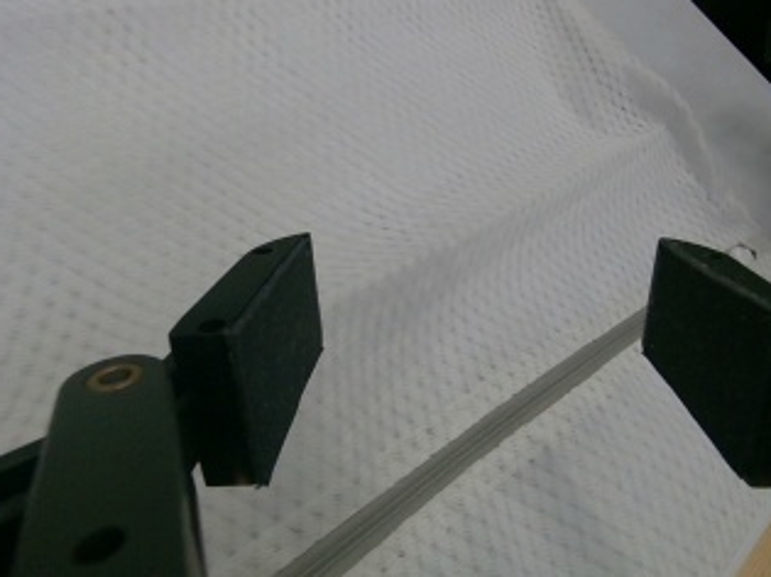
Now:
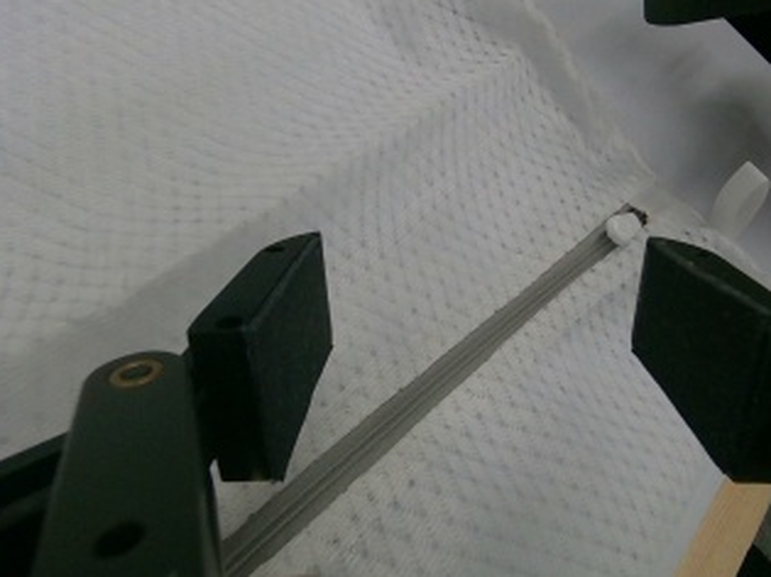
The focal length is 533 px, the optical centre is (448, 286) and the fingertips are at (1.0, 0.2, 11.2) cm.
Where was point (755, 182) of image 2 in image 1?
out of view
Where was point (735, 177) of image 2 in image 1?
out of view
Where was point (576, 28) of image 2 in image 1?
[699, 114]
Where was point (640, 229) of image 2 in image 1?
[753, 261]
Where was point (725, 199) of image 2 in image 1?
out of view
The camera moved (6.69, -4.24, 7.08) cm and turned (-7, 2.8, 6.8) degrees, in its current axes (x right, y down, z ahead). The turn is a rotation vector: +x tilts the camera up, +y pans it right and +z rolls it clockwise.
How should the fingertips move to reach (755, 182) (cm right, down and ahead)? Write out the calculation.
In image 1: out of view, so can't triangulate
Depth: about 19.8 cm
Right of the camera = (x - centre x) * depth / focal length = (755 - 448) * 19.8 / 533 = 11.4 cm
Down from the camera = (y - centre y) * depth / focal length = (182 - 286) * 19.8 / 533 = -3.9 cm
Offset = (right, down, depth) - fingertips = (11.4, -3.9, 19.8) - (1.0, 0.2, 11.2) = (10.4, -4.1, 8.6) cm
If I closed now, would that point be between the fingertips? no
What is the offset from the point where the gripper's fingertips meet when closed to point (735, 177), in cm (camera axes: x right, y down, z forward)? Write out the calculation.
In image 1: out of view, so can't triangulate
Depth: about 20.6 cm
Right of the camera = (x - centre x) * depth / focal length = (735 - 448) * 20.6 / 533 = 11.1 cm
Down from the camera = (y - centre y) * depth / focal length = (177 - 286) * 20.6 / 533 = -4.2 cm
Offset = (right, down, depth) - fingertips = (11.1, -4.2, 20.6) - (1.0, 0.2, 11.2) = (10.1, -4.4, 9.4) cm
If I closed now, would that point be between the fingertips? no
